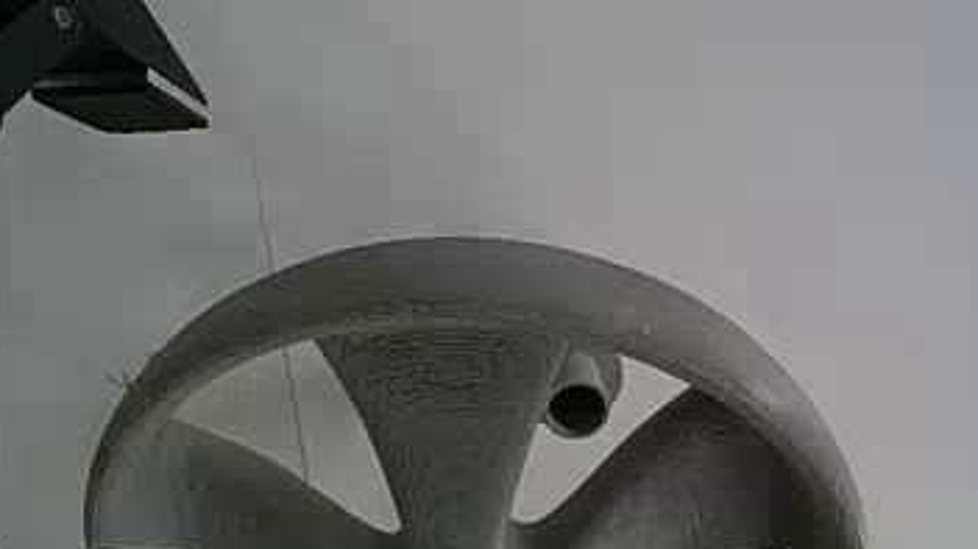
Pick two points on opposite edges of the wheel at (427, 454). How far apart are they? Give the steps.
True size ≈ 23.1 cm
Endpoints: (98, 454), (840, 454)
Size in pixels = 840 - 98 = 742 px
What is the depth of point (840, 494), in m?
0.183
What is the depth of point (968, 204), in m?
0.409
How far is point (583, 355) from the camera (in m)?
0.352
